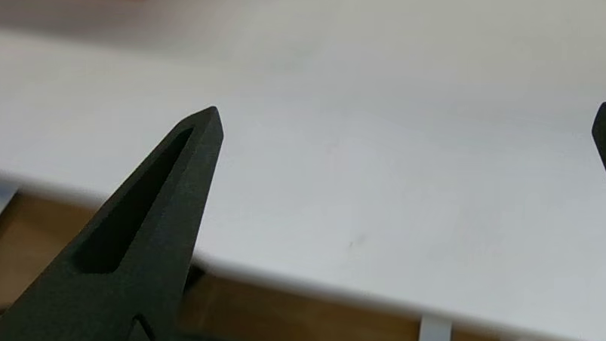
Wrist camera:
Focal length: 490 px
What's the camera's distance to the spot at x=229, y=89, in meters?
About 0.358 meters.
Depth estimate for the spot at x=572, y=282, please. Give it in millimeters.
The spot at x=572, y=282 sits about 270 millimeters away.
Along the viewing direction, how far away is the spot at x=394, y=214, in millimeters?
It's roughly 298 millimeters from the lens.
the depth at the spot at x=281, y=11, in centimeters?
Approximately 40.8 centimeters.
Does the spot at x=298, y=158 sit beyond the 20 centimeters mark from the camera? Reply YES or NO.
YES
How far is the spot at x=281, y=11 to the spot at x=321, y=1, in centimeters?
Around 3.6 centimeters.
